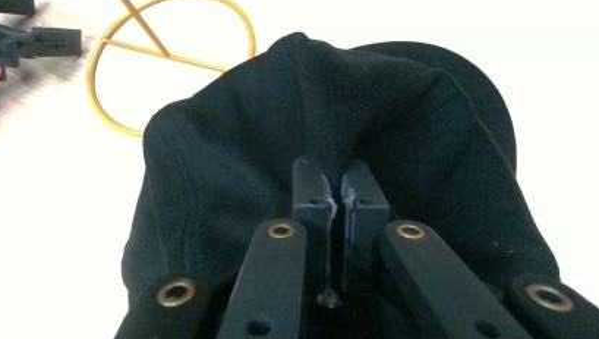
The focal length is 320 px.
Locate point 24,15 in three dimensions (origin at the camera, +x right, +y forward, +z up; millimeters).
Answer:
(-291, 329, 163)

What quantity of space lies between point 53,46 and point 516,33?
1.305 feet

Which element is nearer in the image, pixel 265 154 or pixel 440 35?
pixel 265 154

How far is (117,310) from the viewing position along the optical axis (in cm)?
22.1

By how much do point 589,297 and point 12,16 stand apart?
0.558 m

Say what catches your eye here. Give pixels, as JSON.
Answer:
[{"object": "cap", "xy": [308, 116]}]

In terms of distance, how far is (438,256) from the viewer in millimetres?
66

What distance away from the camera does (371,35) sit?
0.276m

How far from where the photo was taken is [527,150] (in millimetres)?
222

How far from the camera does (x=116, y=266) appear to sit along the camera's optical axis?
0.232 metres

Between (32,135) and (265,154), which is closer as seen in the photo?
(265,154)

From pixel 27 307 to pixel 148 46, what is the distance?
0.238 meters

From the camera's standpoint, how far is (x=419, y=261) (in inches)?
2.51

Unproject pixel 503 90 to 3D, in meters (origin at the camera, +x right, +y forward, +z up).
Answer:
(0.154, 0.241, 0.060)

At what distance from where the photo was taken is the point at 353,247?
0.083 meters

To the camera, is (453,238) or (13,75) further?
(13,75)

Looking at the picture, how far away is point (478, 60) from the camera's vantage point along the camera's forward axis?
253mm

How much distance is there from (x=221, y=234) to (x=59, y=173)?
0.215m
